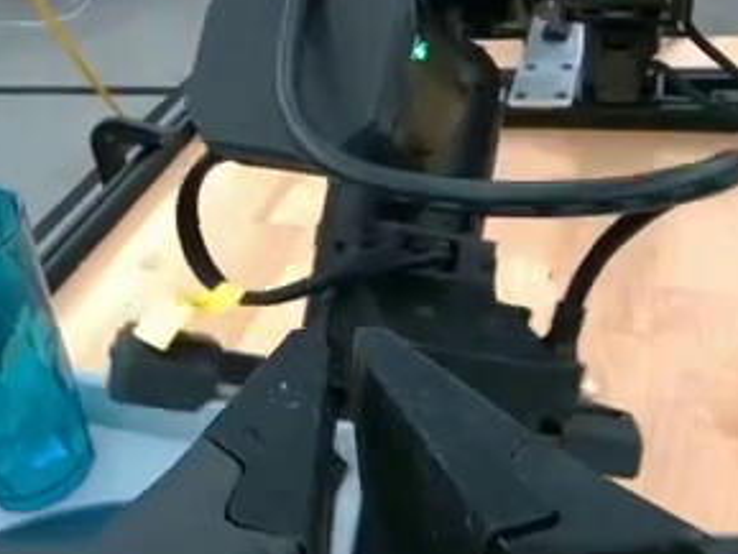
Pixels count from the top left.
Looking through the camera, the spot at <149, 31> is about 347.1 centimetres away.
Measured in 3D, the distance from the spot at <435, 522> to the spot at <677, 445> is 38.5 centimetres.
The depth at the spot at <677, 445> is 43.0 centimetres.
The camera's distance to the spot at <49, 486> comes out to 42.8 centimetres.
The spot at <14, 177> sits 257.6 centimetres from the camera.
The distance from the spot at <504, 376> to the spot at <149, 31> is 356.7 centimetres.
